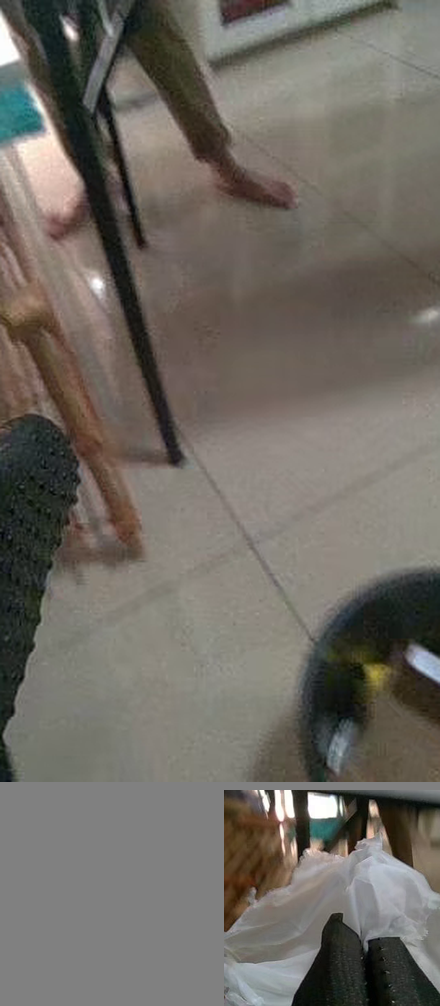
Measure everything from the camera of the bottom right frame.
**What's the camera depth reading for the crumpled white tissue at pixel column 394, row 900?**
Around 100 millimetres.

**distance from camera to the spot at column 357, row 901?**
Around 92 millimetres.

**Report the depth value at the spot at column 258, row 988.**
Around 106 millimetres.

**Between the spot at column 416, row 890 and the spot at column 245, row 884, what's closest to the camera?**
The spot at column 416, row 890.

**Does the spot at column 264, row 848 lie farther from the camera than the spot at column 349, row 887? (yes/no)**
Yes.

